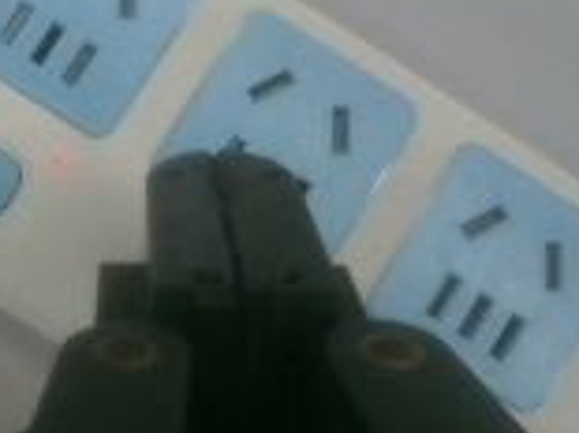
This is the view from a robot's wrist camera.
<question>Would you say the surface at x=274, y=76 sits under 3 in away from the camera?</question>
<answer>No.</answer>
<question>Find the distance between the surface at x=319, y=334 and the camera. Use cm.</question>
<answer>I'd estimate 8.0 cm.</answer>
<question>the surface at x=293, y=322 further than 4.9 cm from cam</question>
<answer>Yes.</answer>
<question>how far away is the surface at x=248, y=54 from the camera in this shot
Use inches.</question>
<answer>Roughly 5.3 in.</answer>
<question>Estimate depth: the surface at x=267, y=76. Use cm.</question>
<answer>Roughly 13.6 cm.</answer>
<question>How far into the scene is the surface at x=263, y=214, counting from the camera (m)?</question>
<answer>Roughly 0.091 m.</answer>
